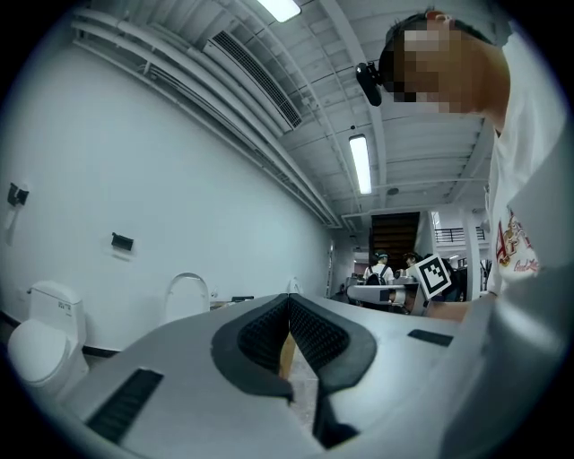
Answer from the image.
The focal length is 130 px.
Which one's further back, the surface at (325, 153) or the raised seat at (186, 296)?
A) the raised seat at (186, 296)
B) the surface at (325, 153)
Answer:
B)
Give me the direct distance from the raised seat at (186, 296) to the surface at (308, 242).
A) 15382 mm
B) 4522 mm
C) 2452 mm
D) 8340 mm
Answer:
C)
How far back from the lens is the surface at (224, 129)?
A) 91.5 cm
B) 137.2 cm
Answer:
B)
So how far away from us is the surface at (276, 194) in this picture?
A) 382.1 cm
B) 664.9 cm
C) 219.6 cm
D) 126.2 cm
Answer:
C)
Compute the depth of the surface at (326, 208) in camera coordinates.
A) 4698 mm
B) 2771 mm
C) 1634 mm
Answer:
B)
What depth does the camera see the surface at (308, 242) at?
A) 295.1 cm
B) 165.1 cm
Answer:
A)
